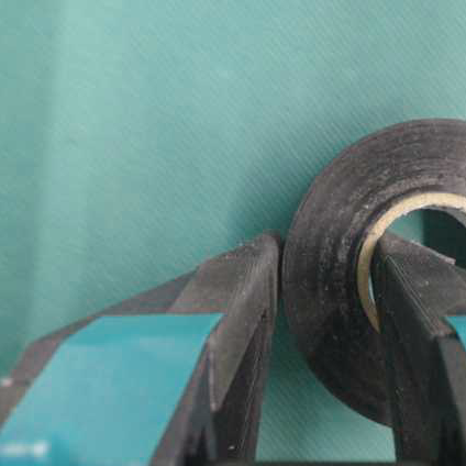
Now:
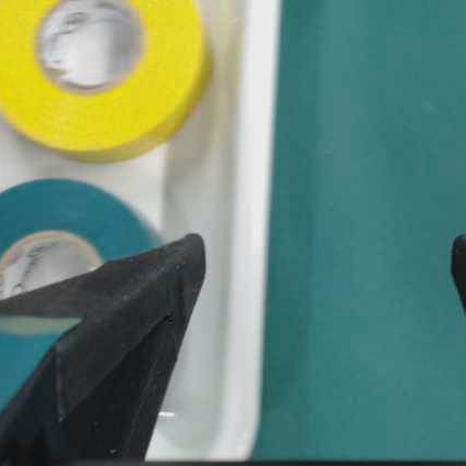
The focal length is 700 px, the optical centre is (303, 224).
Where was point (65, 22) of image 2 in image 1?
out of view
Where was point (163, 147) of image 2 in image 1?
out of view
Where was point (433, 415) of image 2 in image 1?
out of view
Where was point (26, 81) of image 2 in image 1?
out of view
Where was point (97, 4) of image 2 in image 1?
out of view
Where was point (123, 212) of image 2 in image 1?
out of view
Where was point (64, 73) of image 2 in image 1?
out of view
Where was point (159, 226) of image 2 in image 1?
out of view
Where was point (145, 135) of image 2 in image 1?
out of view
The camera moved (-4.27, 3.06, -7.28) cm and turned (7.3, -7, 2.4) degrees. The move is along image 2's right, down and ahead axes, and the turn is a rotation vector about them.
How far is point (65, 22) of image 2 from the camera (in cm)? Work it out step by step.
Same point in image 1: out of view, so can't triangulate
Depth by eye ≈ 24.1 cm
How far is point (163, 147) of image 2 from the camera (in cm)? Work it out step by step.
Same point in image 1: out of view, so can't triangulate
Depth by eye ≈ 24.5 cm
